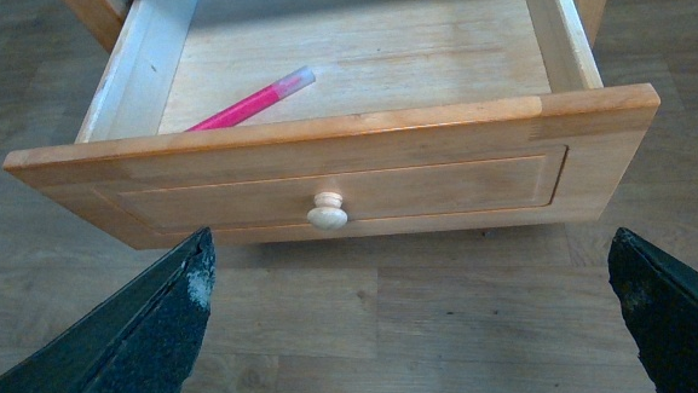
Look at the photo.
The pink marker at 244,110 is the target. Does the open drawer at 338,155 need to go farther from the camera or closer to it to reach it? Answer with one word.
farther
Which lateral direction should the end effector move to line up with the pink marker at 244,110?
left
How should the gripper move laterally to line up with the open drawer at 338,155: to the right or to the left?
left
